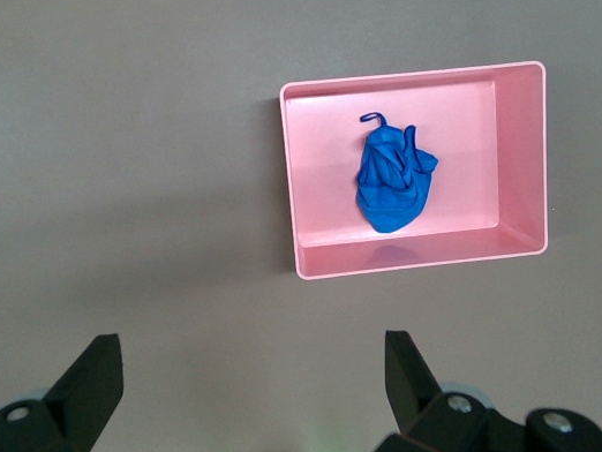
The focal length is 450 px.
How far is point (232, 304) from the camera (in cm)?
65.8
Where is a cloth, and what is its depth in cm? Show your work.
Pixel: (393, 179)
Opposite edges: (394, 229), (399, 129)
Apparent size = sqrt((399 - 394)^2 + (229 - 129)^2) = 100 px
Actual size ≈ 14.2 cm
Depth = focal length * actual size / apparent size = 450 * 14.2 / 100 = 63.9 cm
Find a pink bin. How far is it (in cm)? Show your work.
Pixel: (479, 118)
Opposite edges: (288, 182), (545, 159)
Apparent size = sqrt((545 - 288)^2 + (182 - 159)^2) = 258 px
Actual size ≈ 33.1 cm
Depth = focal length * actual size / apparent size = 450 * 33.1 / 258 = 57.7 cm
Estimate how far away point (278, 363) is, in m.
0.675
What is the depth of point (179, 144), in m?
0.621
